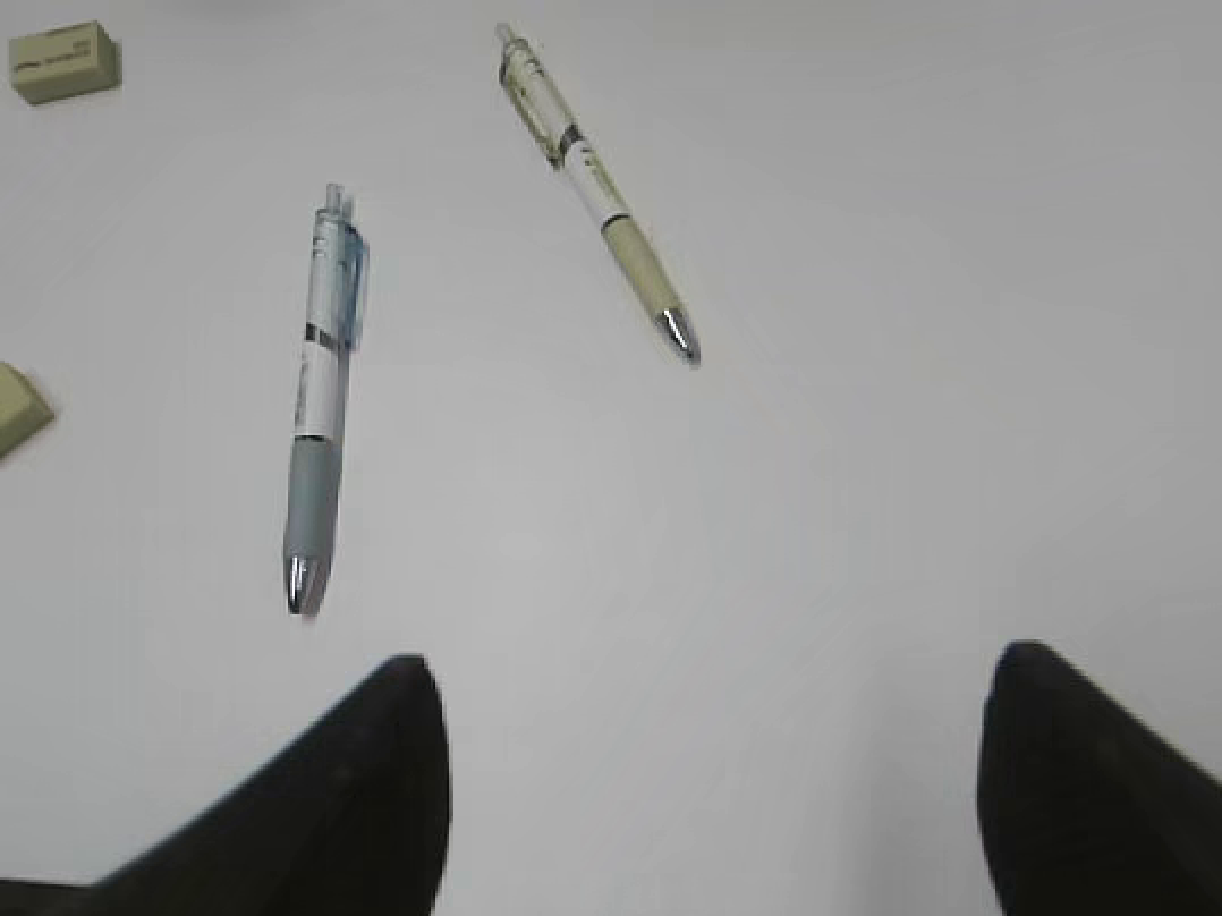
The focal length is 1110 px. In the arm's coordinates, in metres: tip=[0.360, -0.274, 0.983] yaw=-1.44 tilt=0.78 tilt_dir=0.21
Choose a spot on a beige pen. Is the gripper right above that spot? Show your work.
Beige pen: pixel (527, 80)
Where the gripper would land: (767, 837)
Offset right in the image ≈ -0.076 m
Offset up in the image ≈ 0.251 m
Image right, in the arm's axes = (cos(yaw), sin(yaw)) = (cos(-1.44), sin(-1.44)) = (0.130, -0.991)
Image up, in the arm's axes = (-sin(yaw), cos(yaw)) = (0.991, 0.130)
Move = offset right × image right + offset up × image up = -0.076 × (0.130, -0.991) + 0.251 × (0.991, 0.130) = (0.239, 0.108) m
New position = tip + move = (0.360, -0.274) + (0.239, 0.108) = (0.599, -0.166) m
Distance to move = √(0.239² + 0.108²) = 0.262 m
Lined up (within 0.02 m)? 0.262 ≥ 0.02, so no
